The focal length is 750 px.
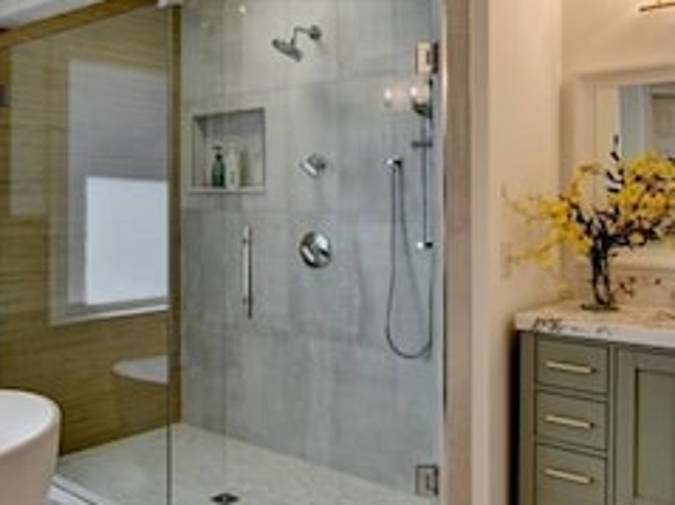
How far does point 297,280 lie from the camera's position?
3.61 meters

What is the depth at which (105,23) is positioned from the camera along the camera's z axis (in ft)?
10.5

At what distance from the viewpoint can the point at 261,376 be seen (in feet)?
12.0

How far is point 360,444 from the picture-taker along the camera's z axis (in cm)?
347

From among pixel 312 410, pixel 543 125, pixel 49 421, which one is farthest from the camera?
pixel 312 410

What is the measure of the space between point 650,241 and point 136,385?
2.22 metres

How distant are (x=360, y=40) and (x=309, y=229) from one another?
2.98ft

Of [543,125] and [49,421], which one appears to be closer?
[49,421]

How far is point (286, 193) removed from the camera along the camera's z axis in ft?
11.7

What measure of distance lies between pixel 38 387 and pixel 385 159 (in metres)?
1.91

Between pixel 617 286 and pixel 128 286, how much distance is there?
2.08 m

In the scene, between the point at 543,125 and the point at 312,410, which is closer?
the point at 543,125

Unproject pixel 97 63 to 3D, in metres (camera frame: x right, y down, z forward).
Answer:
(-1.12, -0.87, 3.29)

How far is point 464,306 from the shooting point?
270cm

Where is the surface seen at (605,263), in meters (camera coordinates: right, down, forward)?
(0.97, 0.03, 2.95)

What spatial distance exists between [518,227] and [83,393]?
81.1 inches

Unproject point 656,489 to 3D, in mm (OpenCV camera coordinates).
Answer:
(982, 739, 2566)

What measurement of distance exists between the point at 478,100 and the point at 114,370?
6.64 feet

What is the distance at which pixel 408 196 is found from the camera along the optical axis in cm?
327

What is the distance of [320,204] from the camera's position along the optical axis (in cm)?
354

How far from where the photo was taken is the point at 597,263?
2.95 metres

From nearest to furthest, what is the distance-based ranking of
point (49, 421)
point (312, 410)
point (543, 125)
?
point (49, 421) < point (543, 125) < point (312, 410)
